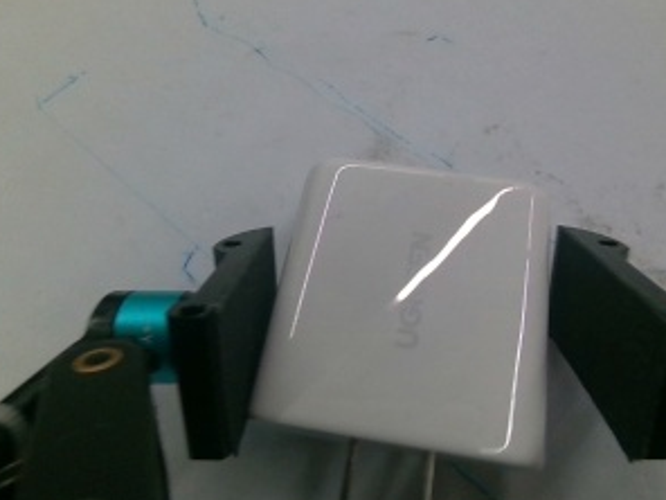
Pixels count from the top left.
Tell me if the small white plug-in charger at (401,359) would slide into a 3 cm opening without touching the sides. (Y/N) N
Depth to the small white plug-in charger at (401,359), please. 77 mm
